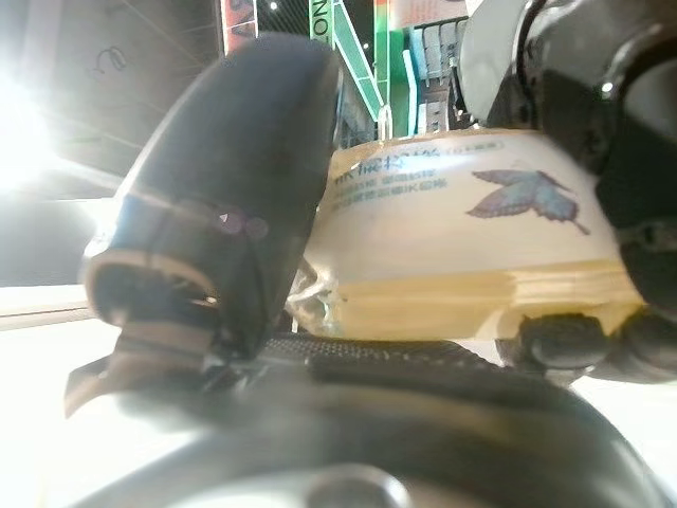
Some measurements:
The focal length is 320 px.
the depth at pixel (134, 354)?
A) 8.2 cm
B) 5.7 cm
B
